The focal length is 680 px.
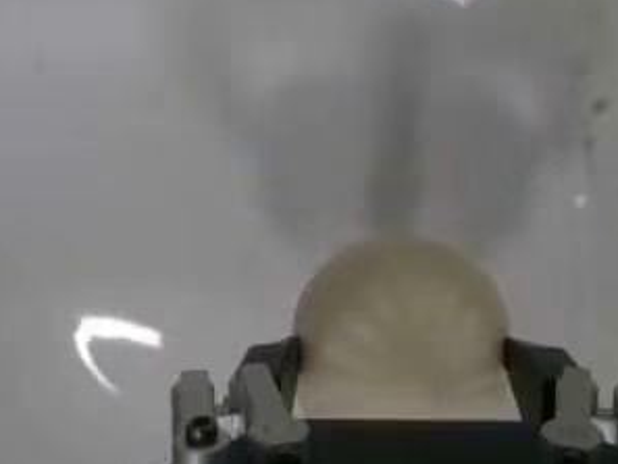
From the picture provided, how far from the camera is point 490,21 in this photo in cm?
31.5

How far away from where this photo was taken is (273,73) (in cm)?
31.9

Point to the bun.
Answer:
(400,319)

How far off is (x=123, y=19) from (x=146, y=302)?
129mm

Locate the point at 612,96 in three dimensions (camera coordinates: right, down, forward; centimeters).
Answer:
(15.7, -7.0, 33.5)

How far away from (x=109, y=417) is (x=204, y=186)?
115 mm

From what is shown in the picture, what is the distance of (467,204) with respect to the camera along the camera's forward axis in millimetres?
331

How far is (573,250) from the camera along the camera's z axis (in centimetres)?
33.4

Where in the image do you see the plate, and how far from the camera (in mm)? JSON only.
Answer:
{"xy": [50, 227], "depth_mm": 319}

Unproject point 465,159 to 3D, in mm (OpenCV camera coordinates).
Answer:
(77, -36, 328)

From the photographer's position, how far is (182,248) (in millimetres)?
325

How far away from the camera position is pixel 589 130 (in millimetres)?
335

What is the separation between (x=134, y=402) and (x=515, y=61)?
24.2 centimetres

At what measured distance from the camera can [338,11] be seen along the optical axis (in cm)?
31.4

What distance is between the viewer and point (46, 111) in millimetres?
311

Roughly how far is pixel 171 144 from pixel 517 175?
16.7cm
